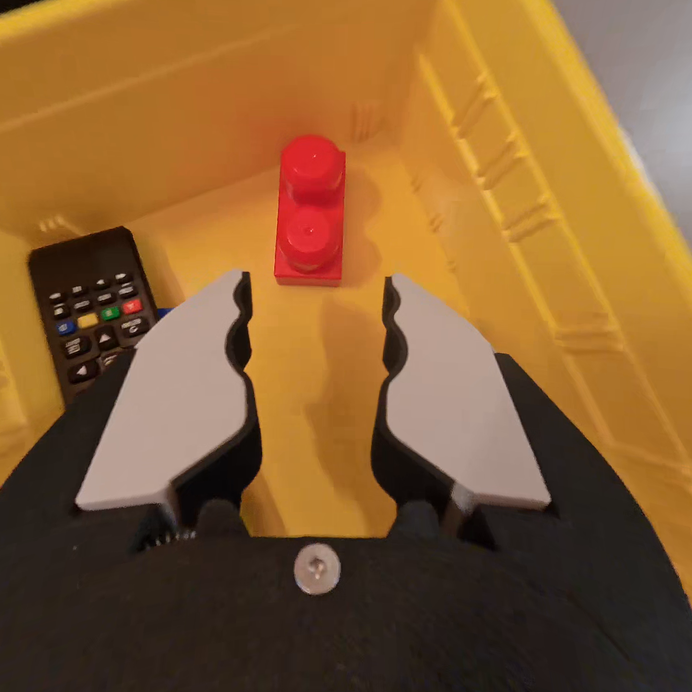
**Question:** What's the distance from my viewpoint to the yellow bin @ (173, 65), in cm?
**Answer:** Depth: 11.6 centimetres.

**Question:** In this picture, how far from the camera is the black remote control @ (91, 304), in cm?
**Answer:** Maybe 15.9 centimetres.

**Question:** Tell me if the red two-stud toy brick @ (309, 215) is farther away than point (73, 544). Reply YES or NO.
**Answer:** YES

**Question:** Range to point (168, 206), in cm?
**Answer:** Somewhere near 18.6 centimetres.

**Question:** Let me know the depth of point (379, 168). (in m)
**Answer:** I'd say 0.198 metres.

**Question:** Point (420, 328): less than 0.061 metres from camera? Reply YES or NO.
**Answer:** NO

